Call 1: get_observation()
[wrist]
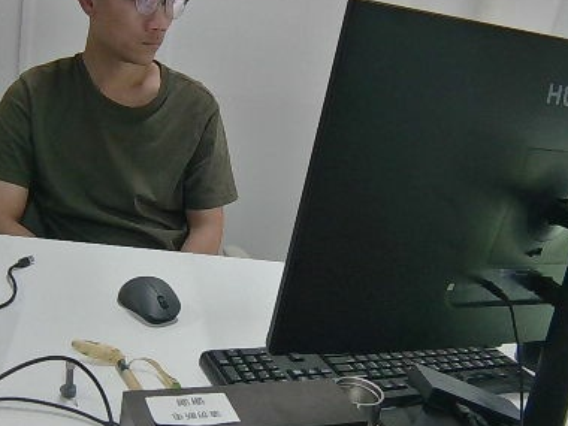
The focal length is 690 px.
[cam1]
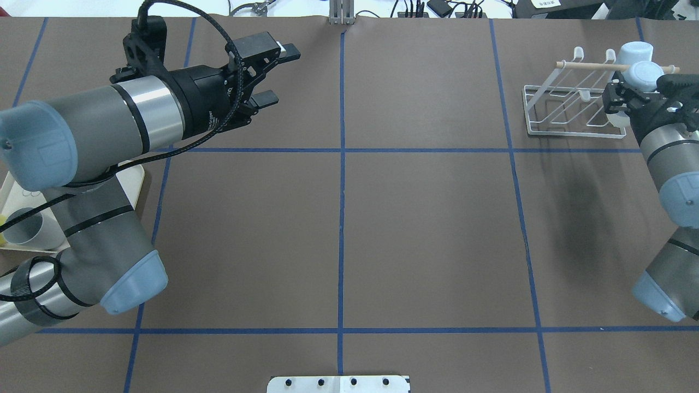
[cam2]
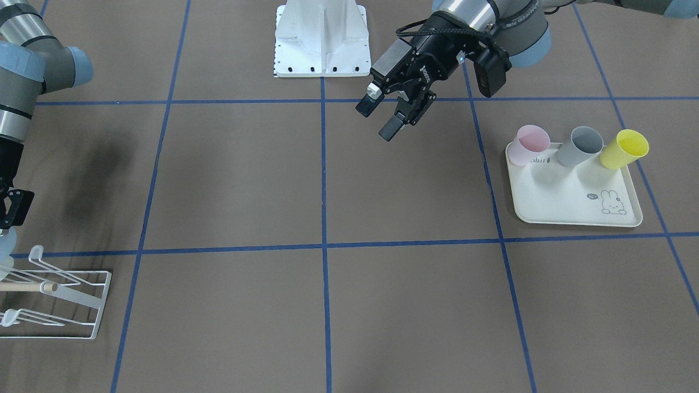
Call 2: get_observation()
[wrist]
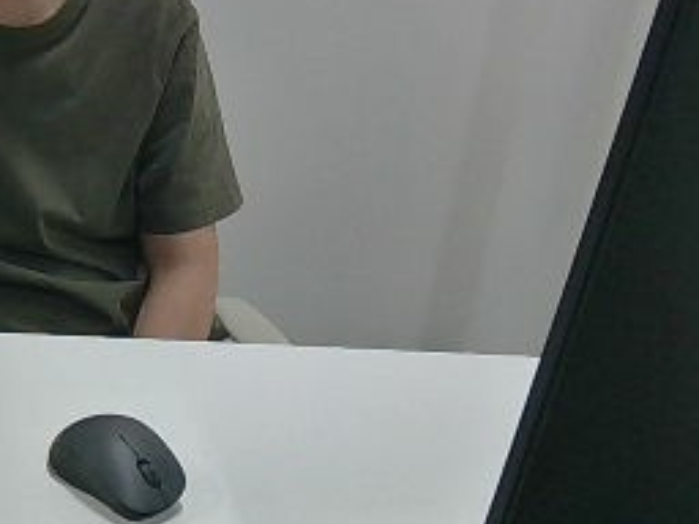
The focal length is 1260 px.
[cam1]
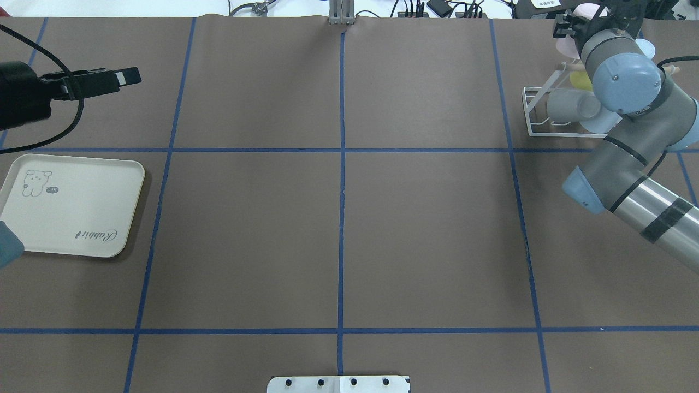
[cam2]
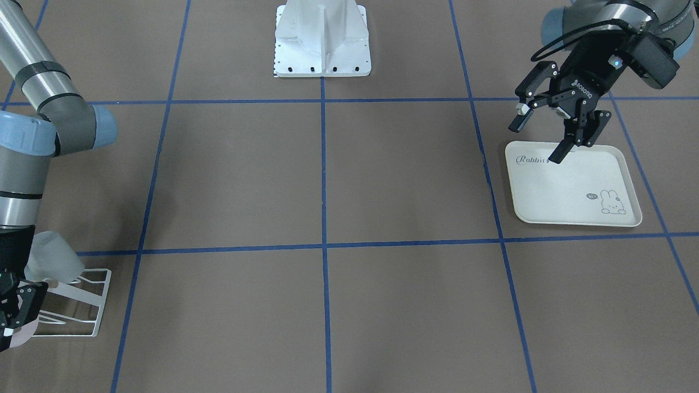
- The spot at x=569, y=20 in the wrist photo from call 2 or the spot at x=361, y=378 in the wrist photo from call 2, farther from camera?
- The spot at x=569, y=20 in the wrist photo from call 2
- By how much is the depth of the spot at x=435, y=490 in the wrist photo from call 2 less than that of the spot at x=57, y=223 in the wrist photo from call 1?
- 0.47 meters
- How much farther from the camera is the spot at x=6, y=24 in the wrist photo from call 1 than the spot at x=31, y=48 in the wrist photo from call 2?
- 0.97 meters
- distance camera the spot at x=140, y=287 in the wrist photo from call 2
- 1.29 meters
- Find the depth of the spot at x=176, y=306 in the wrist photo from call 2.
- 1.28 meters
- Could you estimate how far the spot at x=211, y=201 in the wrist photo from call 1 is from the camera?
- 1.44 meters
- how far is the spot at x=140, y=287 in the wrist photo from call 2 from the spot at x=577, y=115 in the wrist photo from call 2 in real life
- 1.04 meters
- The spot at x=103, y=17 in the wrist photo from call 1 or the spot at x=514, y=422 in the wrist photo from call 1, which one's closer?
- The spot at x=514, y=422 in the wrist photo from call 1
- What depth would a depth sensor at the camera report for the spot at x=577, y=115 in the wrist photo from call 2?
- 2.11 meters
